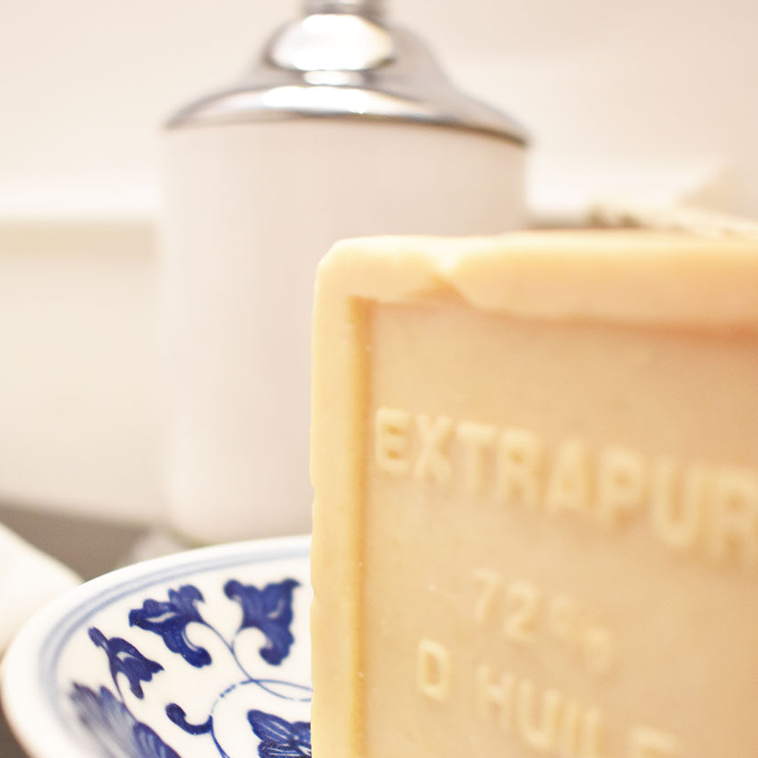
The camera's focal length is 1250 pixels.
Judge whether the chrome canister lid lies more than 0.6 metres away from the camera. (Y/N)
N

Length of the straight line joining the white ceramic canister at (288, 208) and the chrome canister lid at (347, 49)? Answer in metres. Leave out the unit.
0.05

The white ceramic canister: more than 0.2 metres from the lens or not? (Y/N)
Y

